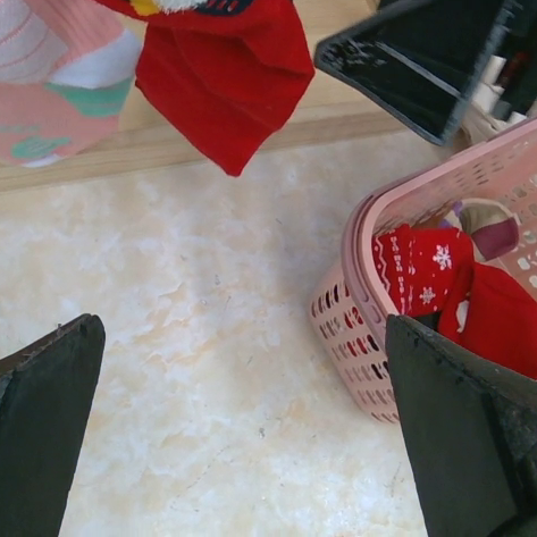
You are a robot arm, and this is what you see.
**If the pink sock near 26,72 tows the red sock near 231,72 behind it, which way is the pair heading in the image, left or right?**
left

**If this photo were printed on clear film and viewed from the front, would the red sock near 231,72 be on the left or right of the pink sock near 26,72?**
right

